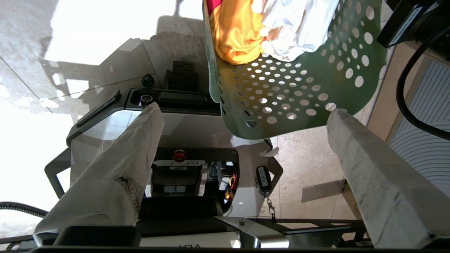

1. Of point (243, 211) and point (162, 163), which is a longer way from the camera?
point (243, 211)
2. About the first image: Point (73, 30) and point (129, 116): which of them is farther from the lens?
point (73, 30)
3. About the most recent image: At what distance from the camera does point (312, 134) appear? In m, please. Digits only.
0.941
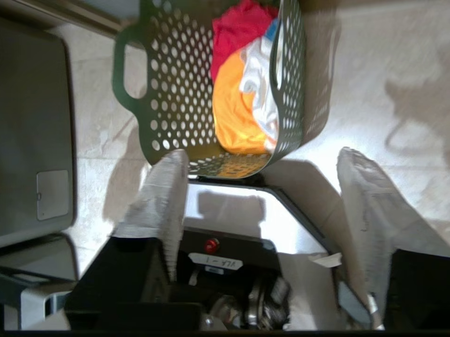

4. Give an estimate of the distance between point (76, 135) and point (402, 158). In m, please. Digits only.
1.036
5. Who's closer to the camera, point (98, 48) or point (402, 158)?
point (402, 158)
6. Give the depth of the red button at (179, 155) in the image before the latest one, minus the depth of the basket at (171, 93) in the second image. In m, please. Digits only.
-0.126
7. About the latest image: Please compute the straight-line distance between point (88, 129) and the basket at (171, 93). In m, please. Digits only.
0.564
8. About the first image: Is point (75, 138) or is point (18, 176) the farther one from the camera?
point (18, 176)
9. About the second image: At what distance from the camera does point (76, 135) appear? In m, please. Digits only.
1.107
